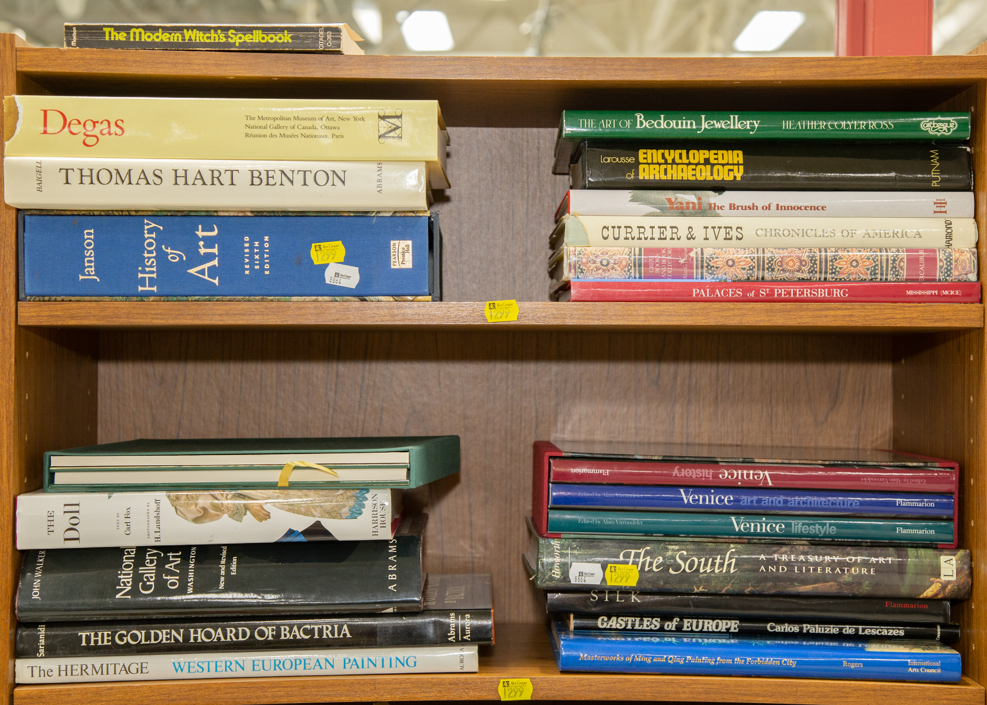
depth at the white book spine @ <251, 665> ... 56.2 centimeters
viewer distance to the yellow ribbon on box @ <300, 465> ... 55.2 centimeters
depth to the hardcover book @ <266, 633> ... 56.4 centimeters
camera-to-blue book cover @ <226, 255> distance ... 56.6 centimeters
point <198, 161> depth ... 56.1 centimeters
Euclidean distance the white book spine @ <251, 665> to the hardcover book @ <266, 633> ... 2.4 centimeters
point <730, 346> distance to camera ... 70.5 centimeters
